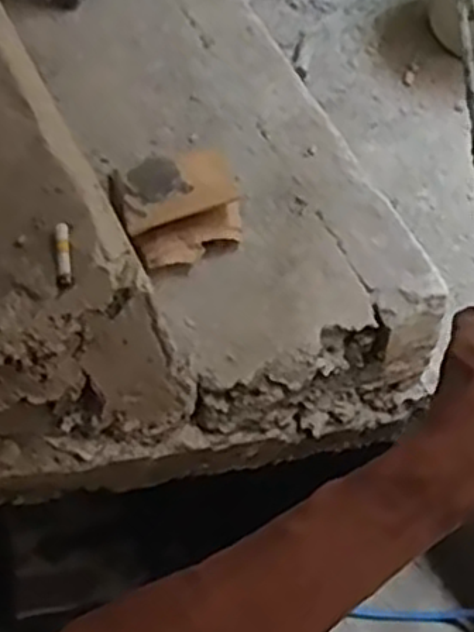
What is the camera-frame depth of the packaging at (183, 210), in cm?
91.1
